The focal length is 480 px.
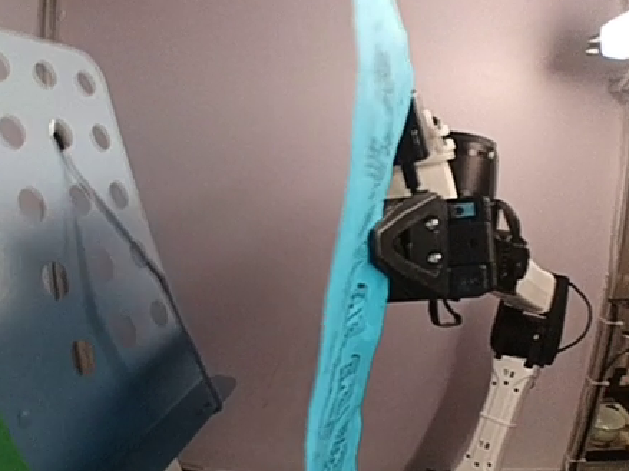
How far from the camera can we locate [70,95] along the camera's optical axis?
28.2cm

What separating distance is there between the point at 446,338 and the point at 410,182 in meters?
0.524

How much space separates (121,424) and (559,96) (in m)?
0.744

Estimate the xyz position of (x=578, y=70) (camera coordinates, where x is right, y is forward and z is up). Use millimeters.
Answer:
(422, 670, 269)

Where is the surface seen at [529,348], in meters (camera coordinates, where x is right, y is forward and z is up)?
(0.287, 0.587, -0.146)

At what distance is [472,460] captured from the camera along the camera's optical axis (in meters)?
0.592

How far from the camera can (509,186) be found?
28.58 inches

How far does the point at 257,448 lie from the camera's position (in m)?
0.886

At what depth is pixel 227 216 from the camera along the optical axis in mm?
803

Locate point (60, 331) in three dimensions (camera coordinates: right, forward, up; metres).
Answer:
(-0.129, 0.218, -0.047)

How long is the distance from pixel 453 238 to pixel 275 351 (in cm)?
59.5

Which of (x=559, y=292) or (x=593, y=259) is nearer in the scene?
(x=559, y=292)

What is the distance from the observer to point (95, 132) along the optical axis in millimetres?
301

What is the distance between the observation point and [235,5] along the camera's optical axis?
2.400 ft

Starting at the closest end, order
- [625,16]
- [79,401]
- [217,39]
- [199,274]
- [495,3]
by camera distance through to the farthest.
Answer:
1. [79,401]
2. [625,16]
3. [495,3]
4. [217,39]
5. [199,274]

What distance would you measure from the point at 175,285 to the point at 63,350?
0.641 meters

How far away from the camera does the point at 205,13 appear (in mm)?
742

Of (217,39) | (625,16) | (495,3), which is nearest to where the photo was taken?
(625,16)

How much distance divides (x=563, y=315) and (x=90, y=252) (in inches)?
22.41

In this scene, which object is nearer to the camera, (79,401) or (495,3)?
(79,401)

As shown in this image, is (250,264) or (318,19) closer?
(318,19)

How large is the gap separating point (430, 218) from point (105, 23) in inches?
29.80

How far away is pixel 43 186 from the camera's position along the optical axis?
237 millimetres
